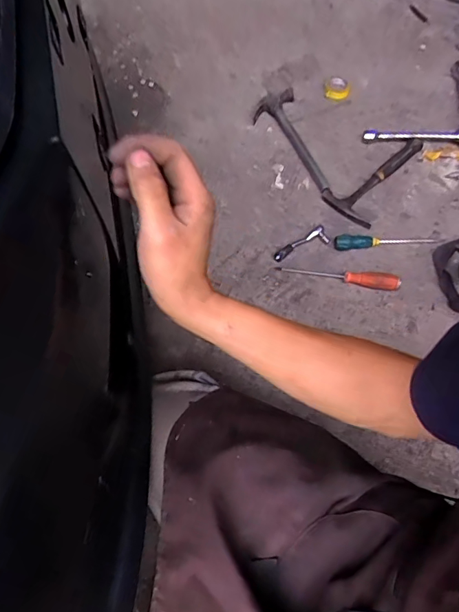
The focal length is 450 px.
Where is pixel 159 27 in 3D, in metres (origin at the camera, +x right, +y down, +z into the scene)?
(-0.187, -0.757, 1.409)

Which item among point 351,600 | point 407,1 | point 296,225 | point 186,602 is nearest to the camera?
point 351,600

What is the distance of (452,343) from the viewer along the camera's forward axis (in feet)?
1.272

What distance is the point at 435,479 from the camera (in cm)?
76.1

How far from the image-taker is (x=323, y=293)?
3.167ft

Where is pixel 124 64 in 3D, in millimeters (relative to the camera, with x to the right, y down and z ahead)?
(-276, -632, 1347)

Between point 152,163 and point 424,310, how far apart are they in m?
0.747

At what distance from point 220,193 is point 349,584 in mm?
898

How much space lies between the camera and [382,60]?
4.094 feet

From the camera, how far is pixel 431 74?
1.228 m

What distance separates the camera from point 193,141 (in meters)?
1.194

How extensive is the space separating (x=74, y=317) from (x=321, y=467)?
0.306m

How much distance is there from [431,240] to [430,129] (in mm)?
345

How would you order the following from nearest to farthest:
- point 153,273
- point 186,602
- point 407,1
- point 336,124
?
point 153,273 → point 186,602 → point 336,124 → point 407,1

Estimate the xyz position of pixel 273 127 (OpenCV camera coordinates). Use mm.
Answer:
(112, -426, 1185)

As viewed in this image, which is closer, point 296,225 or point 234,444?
point 234,444

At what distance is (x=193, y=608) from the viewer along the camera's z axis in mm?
466

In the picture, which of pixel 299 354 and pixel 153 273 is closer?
pixel 153 273

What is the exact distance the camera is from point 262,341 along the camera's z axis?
39.1cm

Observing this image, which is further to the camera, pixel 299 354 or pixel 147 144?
pixel 299 354

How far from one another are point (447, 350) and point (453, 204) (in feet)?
2.585

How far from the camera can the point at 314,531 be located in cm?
46.1

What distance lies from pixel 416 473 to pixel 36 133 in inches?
30.05
